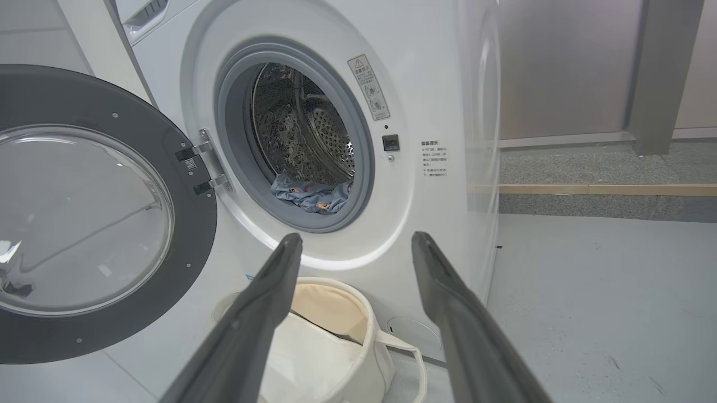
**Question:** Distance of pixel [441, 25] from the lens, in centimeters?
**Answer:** 27.0

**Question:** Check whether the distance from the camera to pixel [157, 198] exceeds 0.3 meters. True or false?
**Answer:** true

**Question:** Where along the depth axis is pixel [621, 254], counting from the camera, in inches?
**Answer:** 27.6

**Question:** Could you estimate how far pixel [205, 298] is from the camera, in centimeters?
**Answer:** 93.2

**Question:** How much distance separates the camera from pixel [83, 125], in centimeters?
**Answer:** 39.4

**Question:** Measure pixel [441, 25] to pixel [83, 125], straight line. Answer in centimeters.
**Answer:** 51.1

